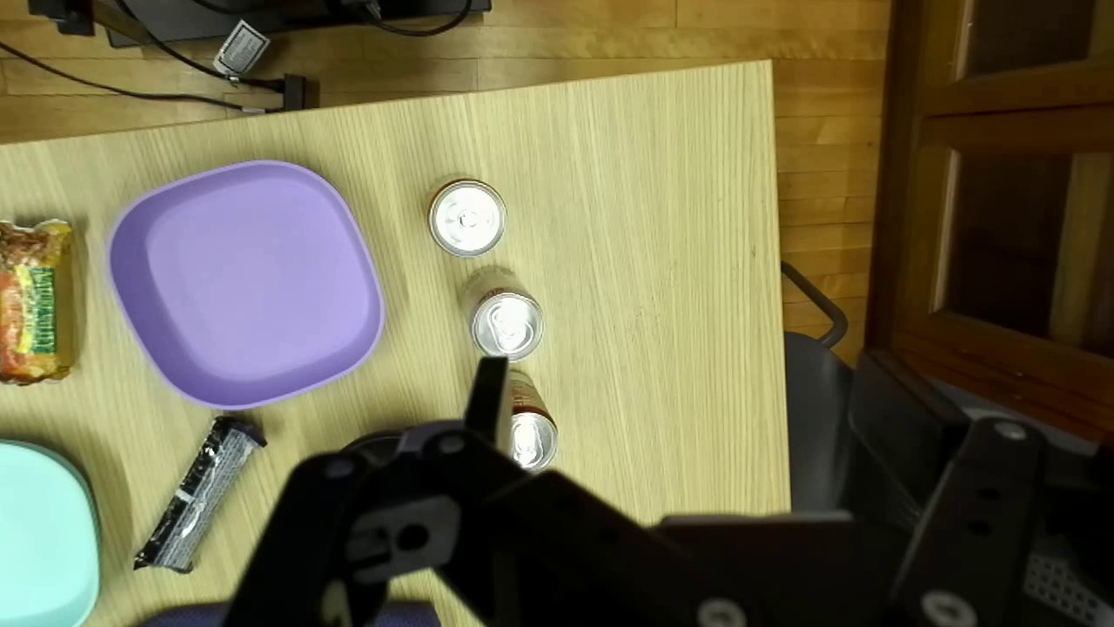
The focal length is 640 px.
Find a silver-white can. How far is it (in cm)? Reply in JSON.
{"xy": [466, 205], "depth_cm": 44.7}
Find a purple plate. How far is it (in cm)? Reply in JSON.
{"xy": [245, 281], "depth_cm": 51.9}
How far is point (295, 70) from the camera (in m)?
1.138
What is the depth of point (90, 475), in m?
0.527
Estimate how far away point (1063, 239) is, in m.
1.034
